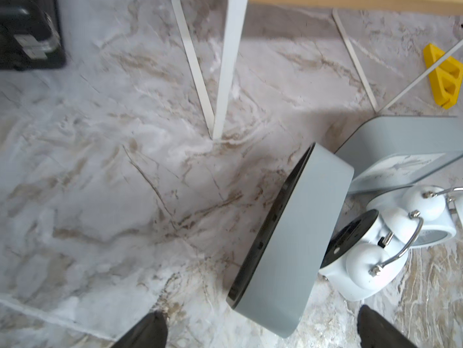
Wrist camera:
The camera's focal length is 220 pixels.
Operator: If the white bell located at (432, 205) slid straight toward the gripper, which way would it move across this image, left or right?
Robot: Left
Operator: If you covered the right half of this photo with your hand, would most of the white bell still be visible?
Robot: No
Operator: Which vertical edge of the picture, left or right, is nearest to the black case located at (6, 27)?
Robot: Left
